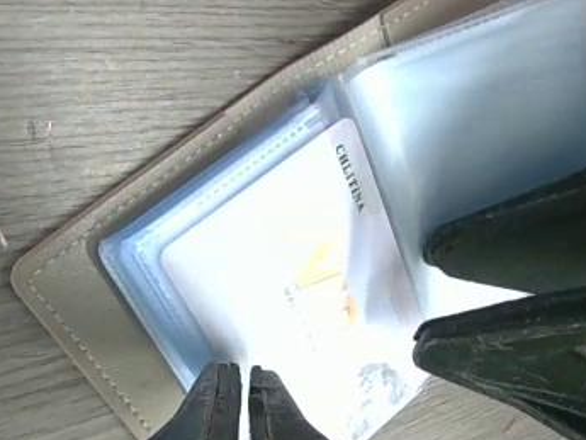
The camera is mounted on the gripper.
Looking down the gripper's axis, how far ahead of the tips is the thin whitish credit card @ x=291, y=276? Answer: 0.023 metres forward.
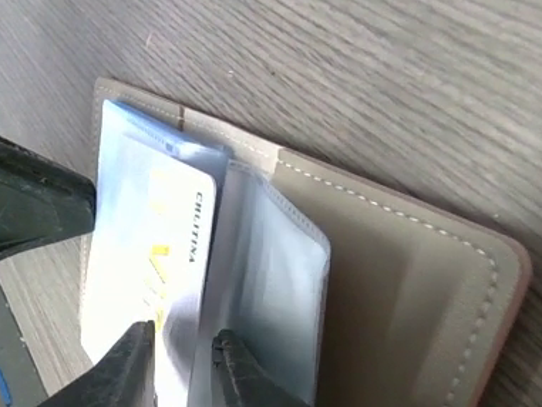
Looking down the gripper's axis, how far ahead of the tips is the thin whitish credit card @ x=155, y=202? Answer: 0.031 metres forward.
